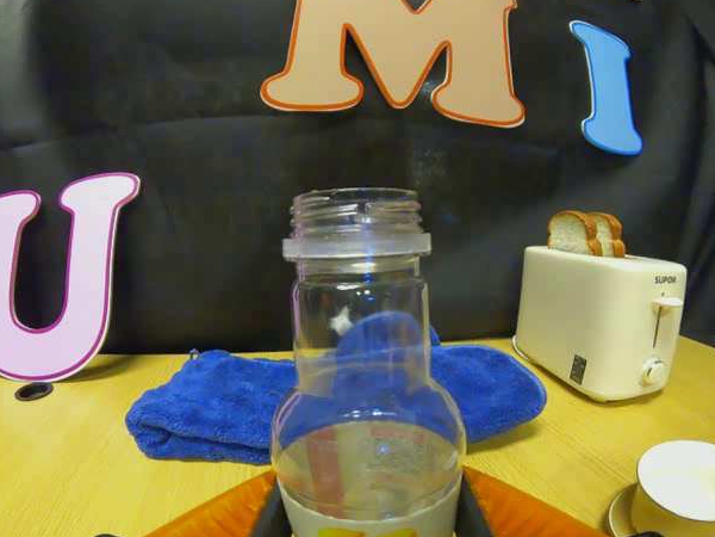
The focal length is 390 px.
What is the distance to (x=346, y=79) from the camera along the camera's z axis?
16.36 inches

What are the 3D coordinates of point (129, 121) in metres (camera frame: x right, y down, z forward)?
(-0.282, -0.216, 0.381)

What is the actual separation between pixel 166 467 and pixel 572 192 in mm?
642

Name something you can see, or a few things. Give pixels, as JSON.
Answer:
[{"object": "water bottle", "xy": [367, 431]}, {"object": "uncovered teacup", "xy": [698, 481]}]

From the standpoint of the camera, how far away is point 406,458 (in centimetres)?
8.0

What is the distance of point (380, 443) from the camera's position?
0.080 meters

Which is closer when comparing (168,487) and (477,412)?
(168,487)

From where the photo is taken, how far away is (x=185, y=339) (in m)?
0.458

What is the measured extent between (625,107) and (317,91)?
1.788ft

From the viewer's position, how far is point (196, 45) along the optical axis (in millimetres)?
371

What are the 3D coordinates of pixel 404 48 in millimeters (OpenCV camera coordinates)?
(56, -324, 414)

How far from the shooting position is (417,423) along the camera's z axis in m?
0.084

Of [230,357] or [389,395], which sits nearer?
[389,395]

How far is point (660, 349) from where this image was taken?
0.287m

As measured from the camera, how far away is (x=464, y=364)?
312 millimetres

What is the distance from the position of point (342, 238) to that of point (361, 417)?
47mm

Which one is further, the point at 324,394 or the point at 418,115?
the point at 418,115

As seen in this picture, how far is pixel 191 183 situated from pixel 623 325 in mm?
495
